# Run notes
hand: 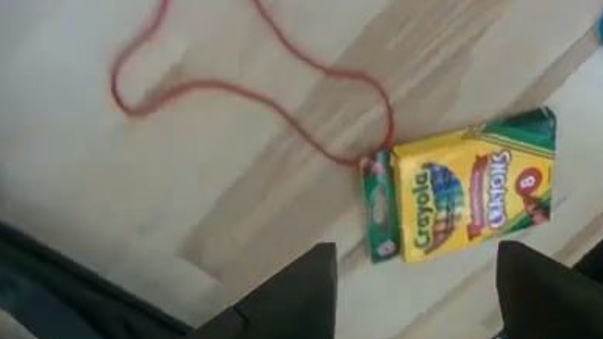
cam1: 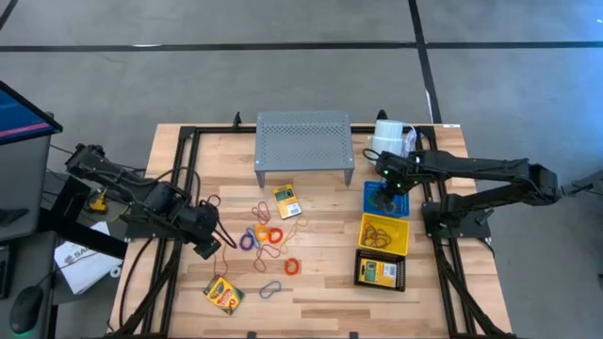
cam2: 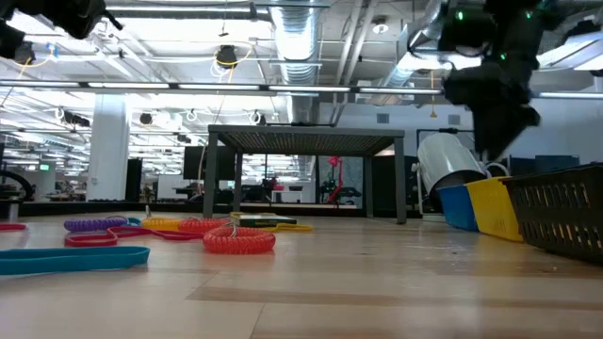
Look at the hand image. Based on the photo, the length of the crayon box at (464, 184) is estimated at 4 inches.
